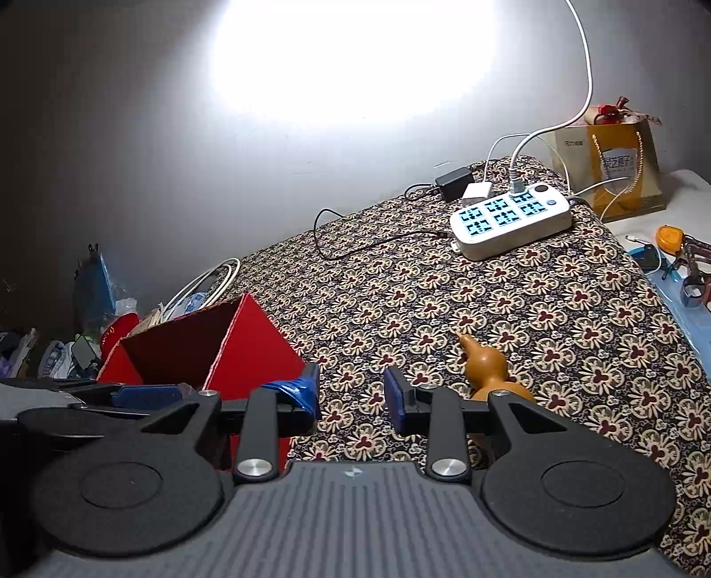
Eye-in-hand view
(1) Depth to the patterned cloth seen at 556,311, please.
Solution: 297 mm
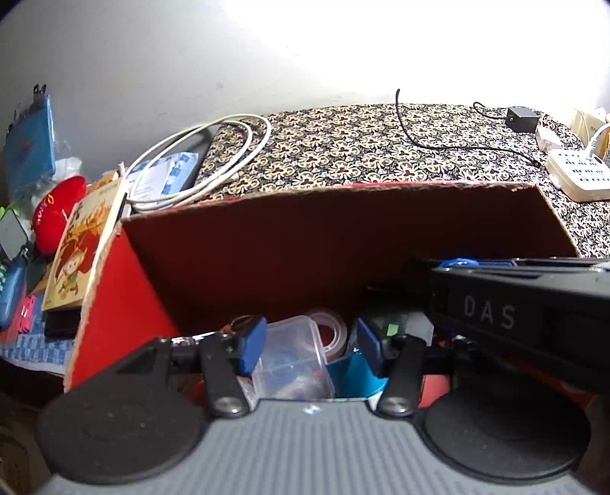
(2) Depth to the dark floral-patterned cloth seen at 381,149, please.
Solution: 378 mm
